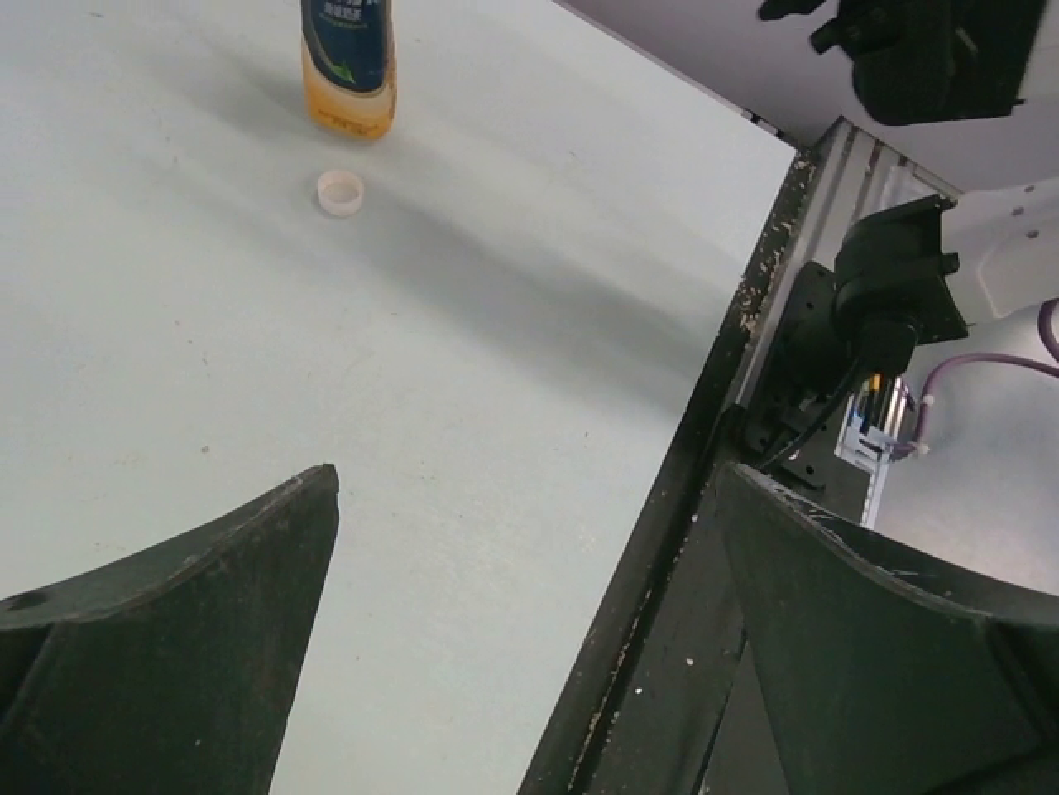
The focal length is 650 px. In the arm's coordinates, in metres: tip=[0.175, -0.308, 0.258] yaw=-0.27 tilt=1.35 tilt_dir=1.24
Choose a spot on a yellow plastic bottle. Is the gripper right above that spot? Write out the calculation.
Yellow plastic bottle: pixel (348, 33)
Where the gripper would land: (424, 623)
Gap right in the picture ≈ -0.082 m
Gap up in the picture ≈ 0.333 m
Picture right, in the arm's axes = (cos(yaw), sin(yaw)) = (cos(-0.27), sin(-0.27)) = (0.964, -0.267)
Picture up, in the arm's axes = (-sin(yaw), cos(yaw)) = (0.267, 0.964)
Move = gap right * picture right + gap up * picture up = -0.082 * (0.964, -0.267) + 0.333 * (0.267, 0.964) = (0.010, 0.343) m
Target = tip + move = (0.175, -0.308) + (0.010, 0.343) = (0.185, 0.035) m
Length of the move = sqrt(0.010^2 + 0.343^2) = 0.343 m
Lined up (within 0.02 m)? 0.343 >= 0.02, so no
